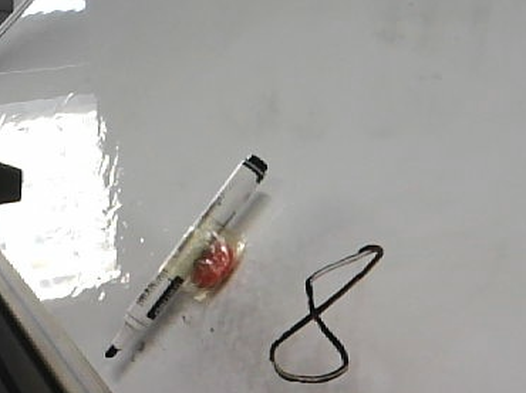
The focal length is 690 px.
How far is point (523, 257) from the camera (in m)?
0.291
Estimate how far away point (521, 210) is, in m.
0.303
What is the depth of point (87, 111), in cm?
60.7
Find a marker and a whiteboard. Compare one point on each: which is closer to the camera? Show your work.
Marker: at (249, 173), depth ≈ 38.9 cm
Whiteboard: at (495, 119), depth ≈ 33.7 cm
Comparison: 33.7 < 38.9
Closer: whiteboard
